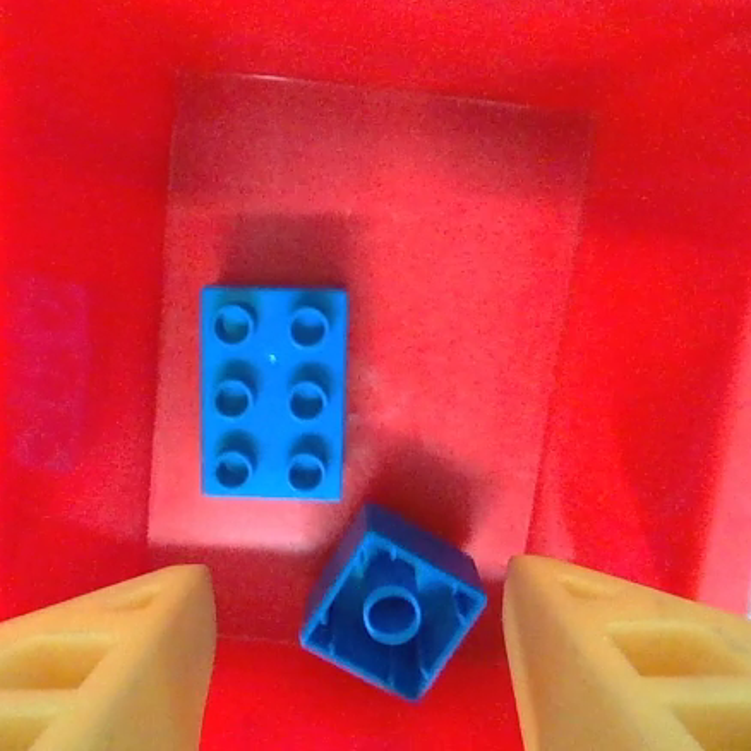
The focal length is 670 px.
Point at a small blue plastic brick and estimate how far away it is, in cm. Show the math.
Position in the image: (396, 597)
Opposite edges: (358, 674), (432, 535)
Size in the image = √((432 − 358)² + (674 − 535)²) = 157 px
Actual size ≈ 3.5 cm
Depth = focal length × actual size / size in the image = 670 × 3.5 / 157 = 14.9 cm
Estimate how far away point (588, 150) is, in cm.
15.6
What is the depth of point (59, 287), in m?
0.11
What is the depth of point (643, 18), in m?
0.10
